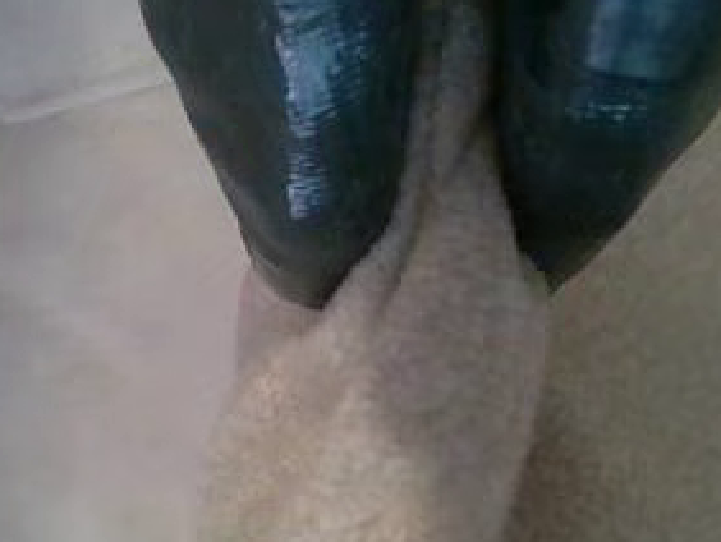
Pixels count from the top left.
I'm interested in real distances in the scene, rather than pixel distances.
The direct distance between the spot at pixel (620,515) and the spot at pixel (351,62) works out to 0.048 meters.
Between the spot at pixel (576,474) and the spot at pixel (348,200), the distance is 0.035 meters.
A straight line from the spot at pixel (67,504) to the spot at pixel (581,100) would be 0.351 meters long.
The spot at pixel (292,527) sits 0.074 meters from the camera.
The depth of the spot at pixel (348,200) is 0.070 meters.
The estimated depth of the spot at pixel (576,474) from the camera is 0.089 meters.
